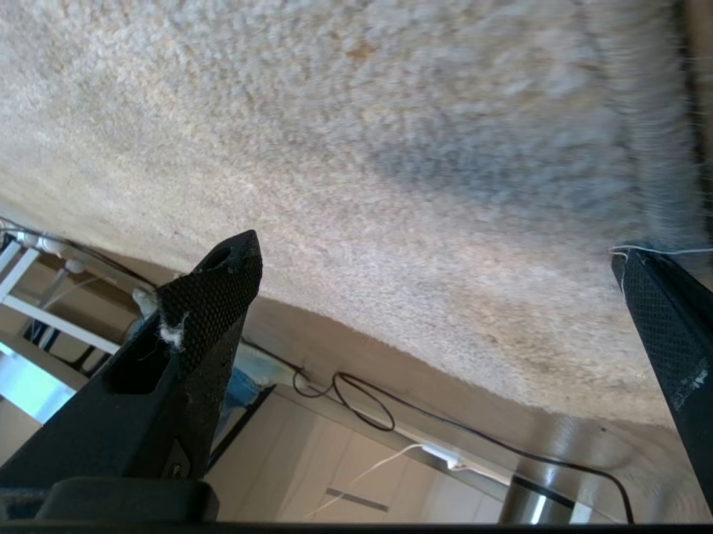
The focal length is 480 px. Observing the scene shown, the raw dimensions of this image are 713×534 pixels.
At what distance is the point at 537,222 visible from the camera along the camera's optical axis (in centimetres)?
12.4

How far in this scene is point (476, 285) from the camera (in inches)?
6.99

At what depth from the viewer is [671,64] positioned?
7.5 centimetres

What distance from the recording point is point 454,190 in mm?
132

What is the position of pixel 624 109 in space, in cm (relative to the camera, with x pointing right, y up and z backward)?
(5.0, 3.0, -8.5)

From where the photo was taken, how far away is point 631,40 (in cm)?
7.4

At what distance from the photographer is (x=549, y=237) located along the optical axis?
128mm

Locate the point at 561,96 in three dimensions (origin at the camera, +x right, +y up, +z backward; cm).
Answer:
(4.0, 3.3, -9.0)

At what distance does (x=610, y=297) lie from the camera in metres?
0.14

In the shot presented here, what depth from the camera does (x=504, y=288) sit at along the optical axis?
16.8cm

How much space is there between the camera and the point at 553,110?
93 mm

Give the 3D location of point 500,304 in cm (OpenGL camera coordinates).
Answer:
(5.6, -1.5, -18.2)

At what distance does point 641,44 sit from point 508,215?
0.194 ft
